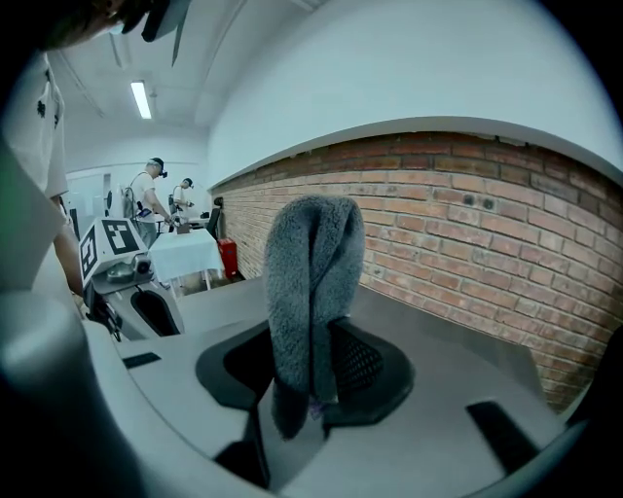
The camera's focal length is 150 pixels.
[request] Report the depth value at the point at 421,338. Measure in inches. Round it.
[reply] About 14 in.
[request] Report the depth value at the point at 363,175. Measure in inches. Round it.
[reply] About 24 in.
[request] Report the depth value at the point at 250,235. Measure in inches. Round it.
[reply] About 64 in.
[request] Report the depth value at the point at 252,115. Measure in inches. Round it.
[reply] About 42 in.
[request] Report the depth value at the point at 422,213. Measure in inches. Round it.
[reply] About 19 in.
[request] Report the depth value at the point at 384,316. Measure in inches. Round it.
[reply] About 19 in.
